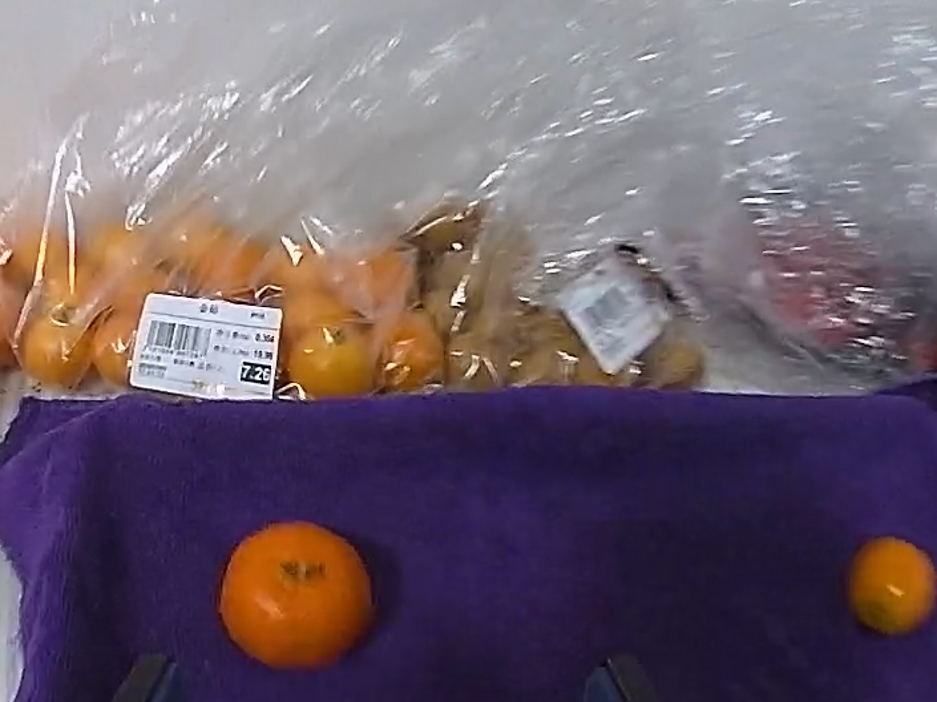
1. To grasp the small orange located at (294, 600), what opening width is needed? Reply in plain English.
The small orange located at (294, 600): about 4.2 centimeters.
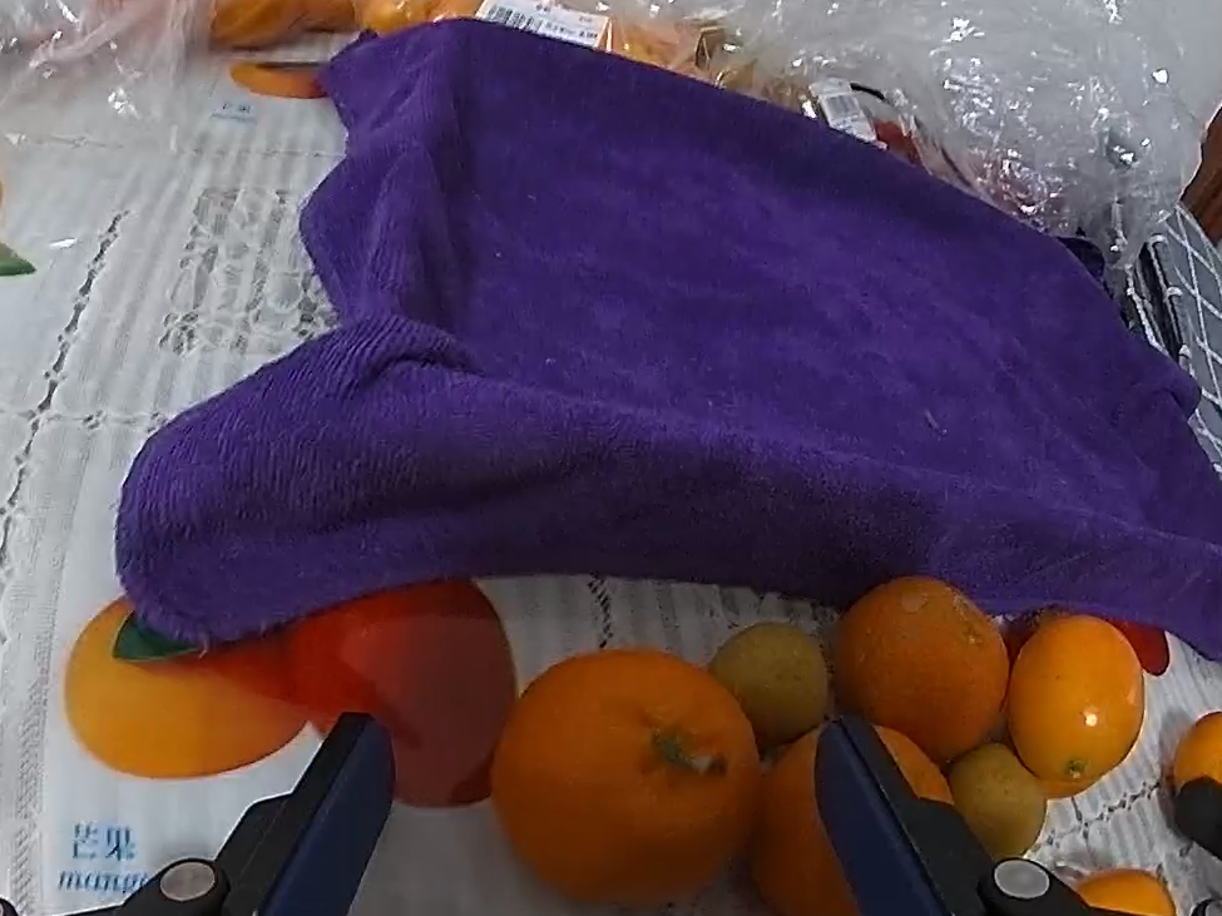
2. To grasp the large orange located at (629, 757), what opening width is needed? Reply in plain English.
The large orange located at (629, 757): about 4.0 centimeters.
